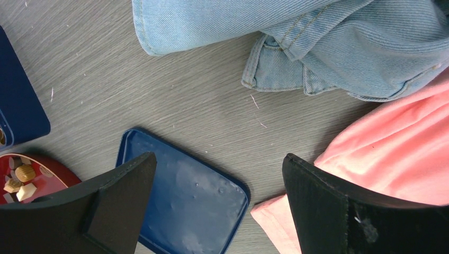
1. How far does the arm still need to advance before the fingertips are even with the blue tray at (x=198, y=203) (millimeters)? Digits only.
37
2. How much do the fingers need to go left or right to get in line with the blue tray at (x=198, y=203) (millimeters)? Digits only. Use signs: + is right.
-27
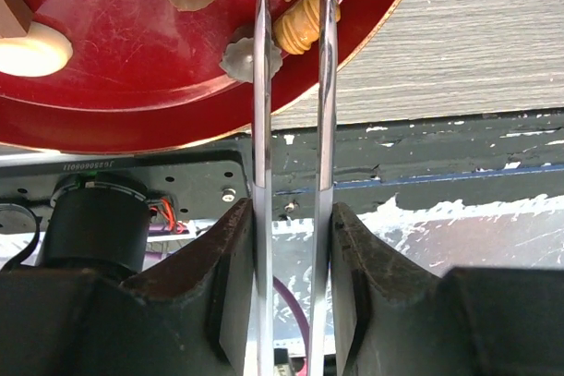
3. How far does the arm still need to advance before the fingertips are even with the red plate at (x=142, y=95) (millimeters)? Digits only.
89
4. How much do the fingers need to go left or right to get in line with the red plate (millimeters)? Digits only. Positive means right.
-84
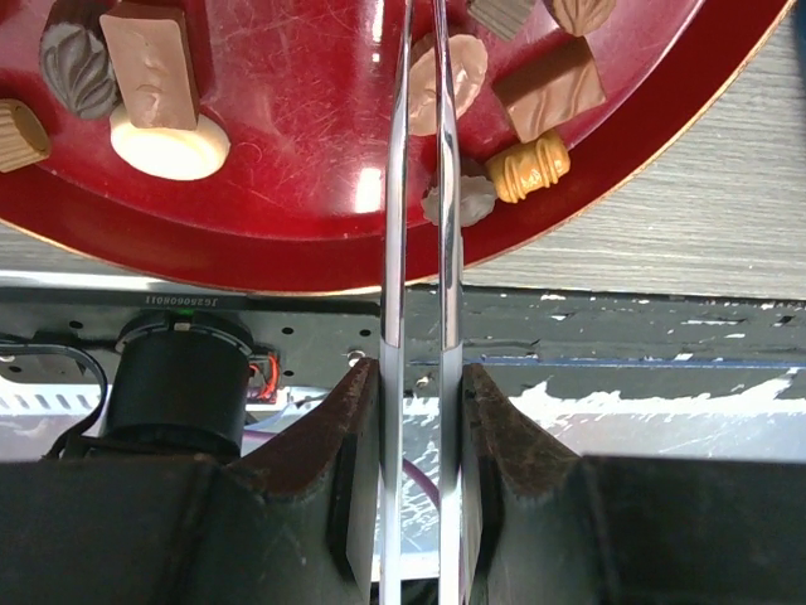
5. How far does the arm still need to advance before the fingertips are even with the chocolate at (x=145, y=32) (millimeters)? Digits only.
77
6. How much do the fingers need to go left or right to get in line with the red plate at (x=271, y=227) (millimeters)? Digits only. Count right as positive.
-65
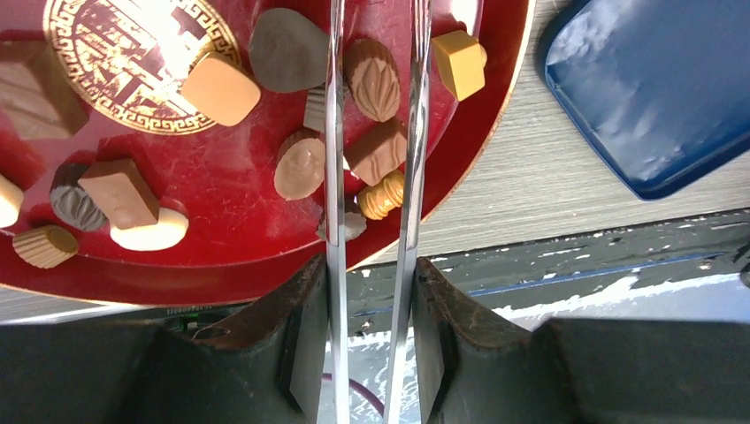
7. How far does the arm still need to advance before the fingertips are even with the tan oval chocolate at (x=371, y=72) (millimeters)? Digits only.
67
